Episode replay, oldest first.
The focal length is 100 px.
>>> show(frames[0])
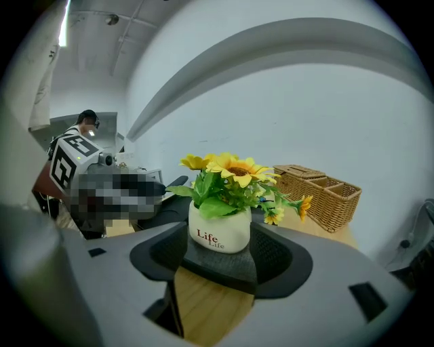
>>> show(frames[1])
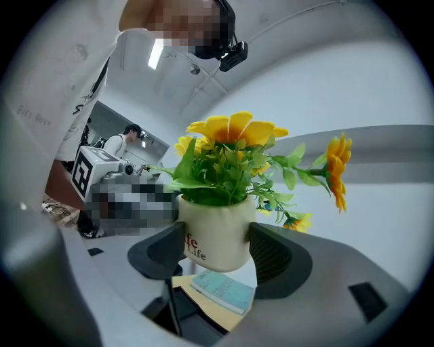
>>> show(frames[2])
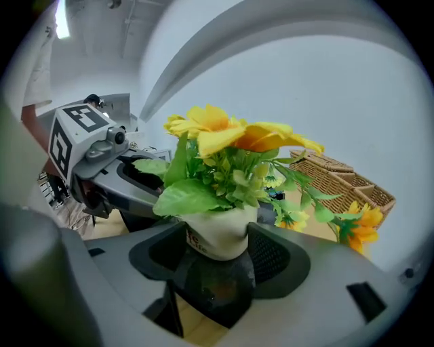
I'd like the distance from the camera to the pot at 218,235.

8.5 centimetres

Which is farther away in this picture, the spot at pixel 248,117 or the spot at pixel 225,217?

the spot at pixel 248,117

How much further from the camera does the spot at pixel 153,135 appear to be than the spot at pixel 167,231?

167.8 centimetres

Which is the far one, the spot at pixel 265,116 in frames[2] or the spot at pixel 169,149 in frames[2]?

the spot at pixel 169,149 in frames[2]

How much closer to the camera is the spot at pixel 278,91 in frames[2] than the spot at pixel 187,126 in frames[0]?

44.0 centimetres

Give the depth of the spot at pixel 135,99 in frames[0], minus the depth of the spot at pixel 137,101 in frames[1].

-96.4 centimetres

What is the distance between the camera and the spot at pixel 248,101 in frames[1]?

83.2 centimetres

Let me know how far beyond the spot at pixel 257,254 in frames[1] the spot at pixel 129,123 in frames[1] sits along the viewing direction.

197.7 centimetres

